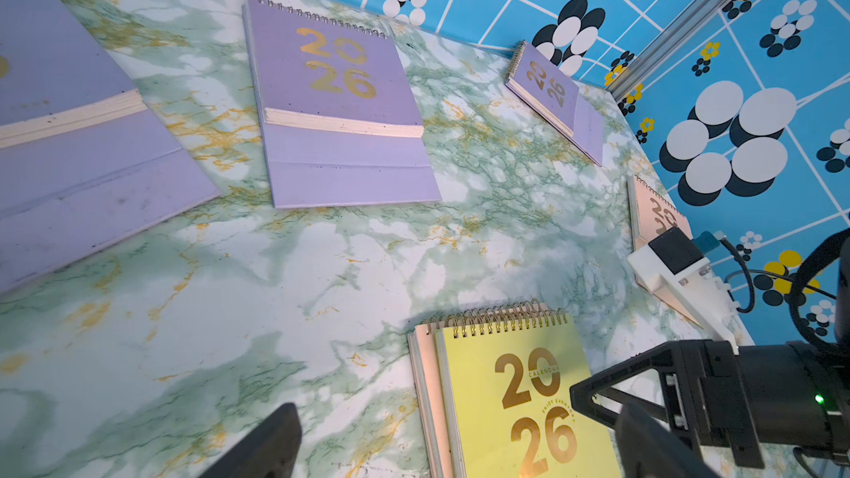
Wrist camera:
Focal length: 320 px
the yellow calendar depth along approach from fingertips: 82 millimeters
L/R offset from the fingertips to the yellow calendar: right by 61 millimeters
